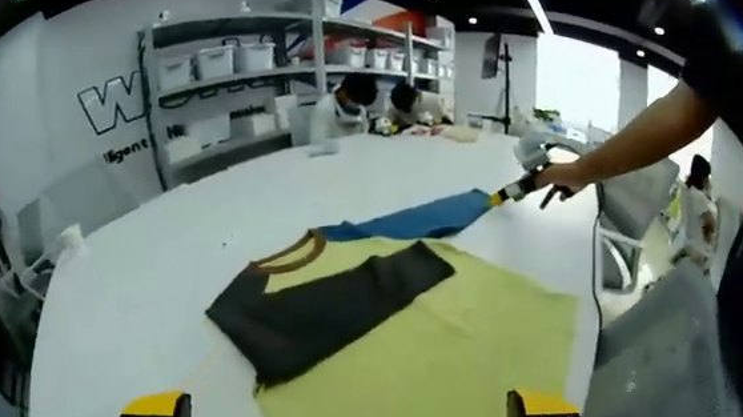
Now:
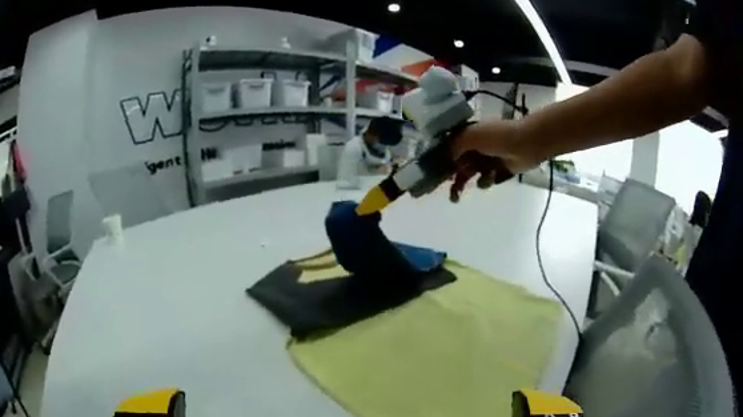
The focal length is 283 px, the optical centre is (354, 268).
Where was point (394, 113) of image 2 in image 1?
[367, 68]
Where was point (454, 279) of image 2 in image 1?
[451, 272]
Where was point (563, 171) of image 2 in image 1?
[550, 121]
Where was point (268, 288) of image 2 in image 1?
[230, 309]
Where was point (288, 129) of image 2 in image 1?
[256, 94]
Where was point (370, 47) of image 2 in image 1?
[338, 2]
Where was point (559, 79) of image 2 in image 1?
[541, 29]
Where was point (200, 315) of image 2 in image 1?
[158, 353]
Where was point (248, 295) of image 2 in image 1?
[209, 318]
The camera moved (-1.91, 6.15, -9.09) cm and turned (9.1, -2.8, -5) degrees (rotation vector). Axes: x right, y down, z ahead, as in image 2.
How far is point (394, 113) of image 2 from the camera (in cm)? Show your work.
Match in image 1: (367, 68)
Lens distortion: too large to triangulate
Estimated depth ≈ 304.4 cm
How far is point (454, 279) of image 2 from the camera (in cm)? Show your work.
Match in image 1: (451, 272)
Lens distortion: small
With the camera's turn undone = (451, 272) rotated by (-9.1, 2.8, 5) degrees = (466, 327)
Disparity in y = 327 - 279 = 48 px
Pixels from centre = 327 - 268 = 59 px
Depth = (focal length × move down - pixels from centre × move ahead) / disparity = (283 × 6.15 - 59 × (-9.09)) / 48 = (1740.45 - (-536.31)) / 48 = 2276.76 / 48 = 47.4 cm
